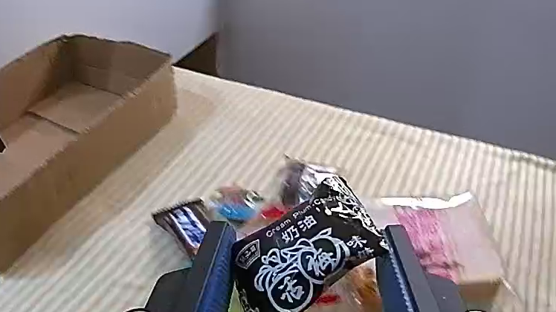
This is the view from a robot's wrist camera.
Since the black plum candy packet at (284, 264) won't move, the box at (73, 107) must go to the right in the image to meet it.
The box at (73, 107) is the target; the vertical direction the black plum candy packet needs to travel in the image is up.
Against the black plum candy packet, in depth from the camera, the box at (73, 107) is farther.
